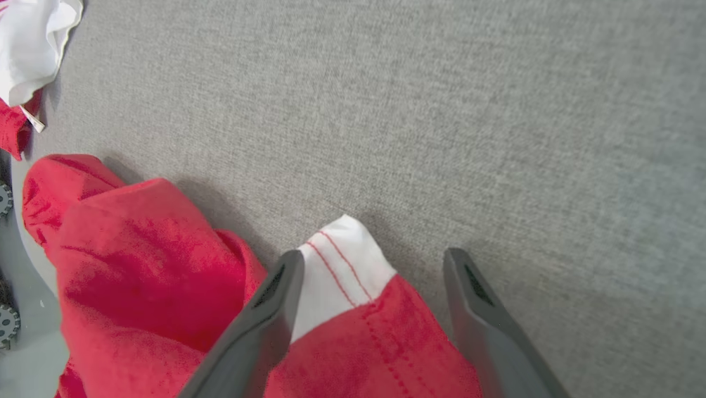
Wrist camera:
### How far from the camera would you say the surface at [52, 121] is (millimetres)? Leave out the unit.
253

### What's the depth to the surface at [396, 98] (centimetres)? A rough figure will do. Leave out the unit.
11

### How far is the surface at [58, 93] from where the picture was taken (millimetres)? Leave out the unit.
248

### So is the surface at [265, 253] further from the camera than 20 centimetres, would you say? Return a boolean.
false

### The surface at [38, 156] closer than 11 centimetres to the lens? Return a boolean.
false

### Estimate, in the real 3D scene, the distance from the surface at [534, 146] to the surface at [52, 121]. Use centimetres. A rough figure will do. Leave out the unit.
32

